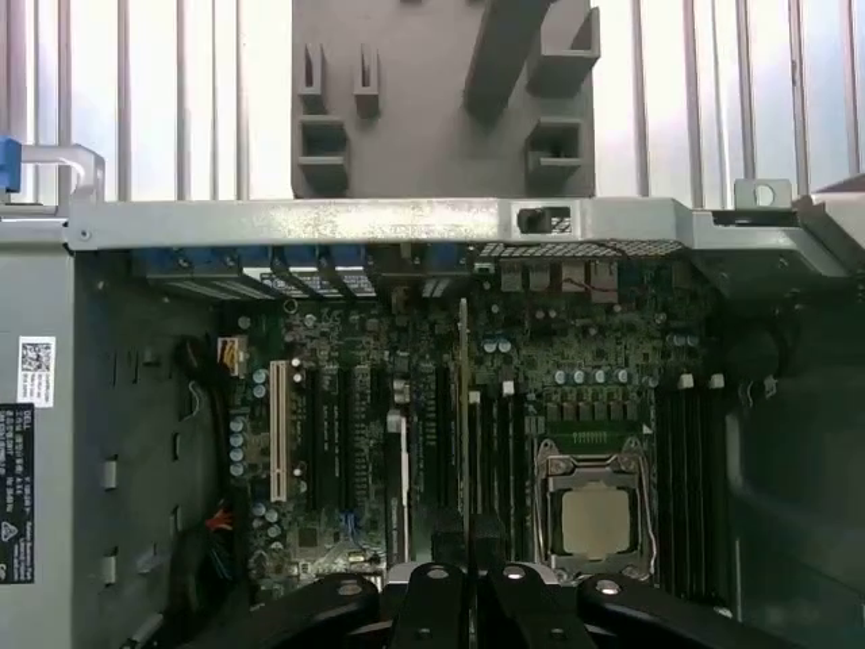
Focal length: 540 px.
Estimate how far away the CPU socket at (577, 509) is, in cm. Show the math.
True span ≈ 7.3 cm
Edge pixels: (538, 509), (649, 509)
Span in pixels = 649 - 538 = 111 px
Distance from the camera = focal length × true span / span in pixels = 540 × 7.3 / 111 = 35.5 cm
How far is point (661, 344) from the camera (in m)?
0.35
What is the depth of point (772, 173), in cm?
37.8
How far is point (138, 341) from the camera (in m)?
0.24
